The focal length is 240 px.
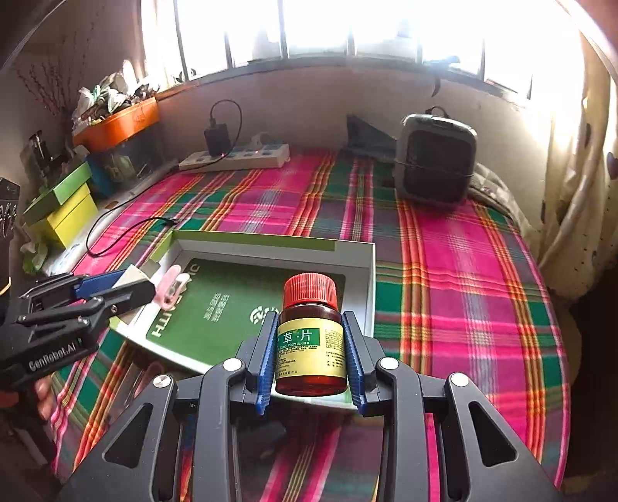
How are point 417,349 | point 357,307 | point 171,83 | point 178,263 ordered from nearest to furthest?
point 417,349
point 357,307
point 178,263
point 171,83

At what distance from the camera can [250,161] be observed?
0.432 m

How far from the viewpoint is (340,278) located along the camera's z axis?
0.761ft

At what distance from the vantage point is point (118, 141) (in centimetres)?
38.1

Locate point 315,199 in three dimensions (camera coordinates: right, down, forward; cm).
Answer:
(1.2, -8.8, 34.1)

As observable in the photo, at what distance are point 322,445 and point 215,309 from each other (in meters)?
0.158

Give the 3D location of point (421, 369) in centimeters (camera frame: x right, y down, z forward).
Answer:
(9.4, 9.1, 16.4)

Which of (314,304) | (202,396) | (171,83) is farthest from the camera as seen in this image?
(171,83)

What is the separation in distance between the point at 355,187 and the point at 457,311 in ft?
0.808

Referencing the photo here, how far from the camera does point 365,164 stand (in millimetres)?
426

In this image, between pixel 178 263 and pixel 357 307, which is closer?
pixel 357 307

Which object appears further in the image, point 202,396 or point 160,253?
point 160,253

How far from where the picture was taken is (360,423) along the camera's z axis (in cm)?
14.1

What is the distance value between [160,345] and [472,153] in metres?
0.431

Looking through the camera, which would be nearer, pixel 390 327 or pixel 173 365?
pixel 173 365

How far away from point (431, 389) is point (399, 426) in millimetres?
25

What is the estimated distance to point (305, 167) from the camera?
42.9 centimetres

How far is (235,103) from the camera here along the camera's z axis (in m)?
0.451

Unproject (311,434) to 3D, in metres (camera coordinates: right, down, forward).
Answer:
(0.003, 0.127, 0.138)

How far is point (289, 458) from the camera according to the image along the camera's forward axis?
0.125 meters

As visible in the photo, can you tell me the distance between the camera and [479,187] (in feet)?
1.072

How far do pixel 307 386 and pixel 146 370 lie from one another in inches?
7.13

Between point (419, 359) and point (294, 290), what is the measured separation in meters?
0.134
